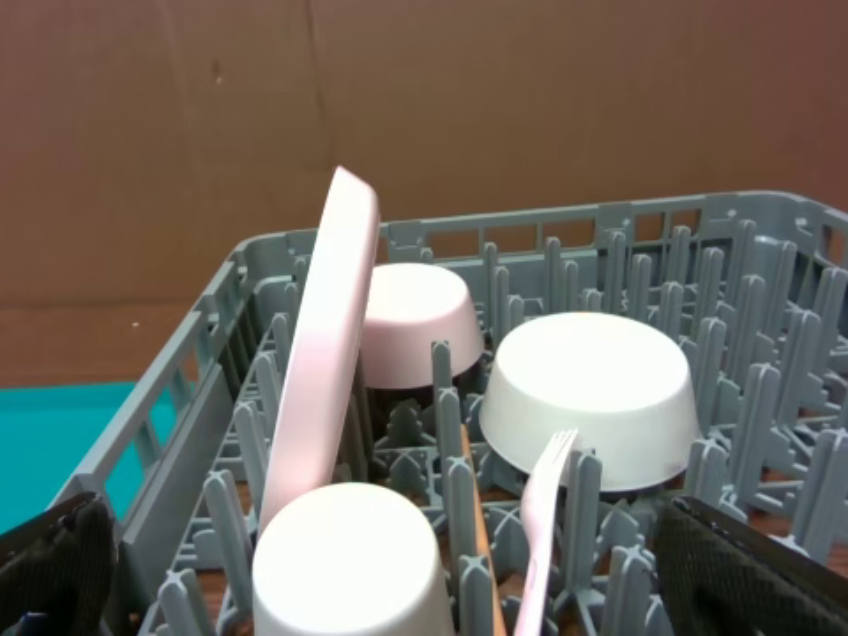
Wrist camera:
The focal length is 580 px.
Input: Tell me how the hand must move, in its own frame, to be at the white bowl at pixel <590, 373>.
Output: Right: 10.2 centimetres, then down: 7.3 centimetres, then forward: 17.7 centimetres.
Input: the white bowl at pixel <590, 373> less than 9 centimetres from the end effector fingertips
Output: No.
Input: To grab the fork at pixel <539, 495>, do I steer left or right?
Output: Right.
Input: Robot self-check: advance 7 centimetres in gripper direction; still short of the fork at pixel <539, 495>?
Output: Yes.
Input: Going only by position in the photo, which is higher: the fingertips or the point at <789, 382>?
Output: The point at <789, 382>.
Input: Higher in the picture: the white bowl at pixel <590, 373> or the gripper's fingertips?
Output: The white bowl at pixel <590, 373>.
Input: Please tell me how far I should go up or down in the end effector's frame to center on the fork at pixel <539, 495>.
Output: Down: 9.9 centimetres.
